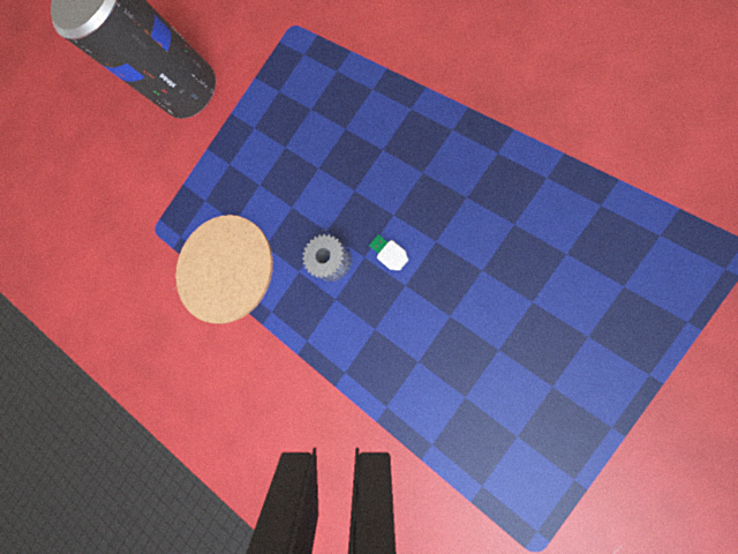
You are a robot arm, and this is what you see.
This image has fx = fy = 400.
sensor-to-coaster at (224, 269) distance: 36.7 centimetres
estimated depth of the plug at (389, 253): 32.2 centimetres
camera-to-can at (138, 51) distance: 33.0 centimetres
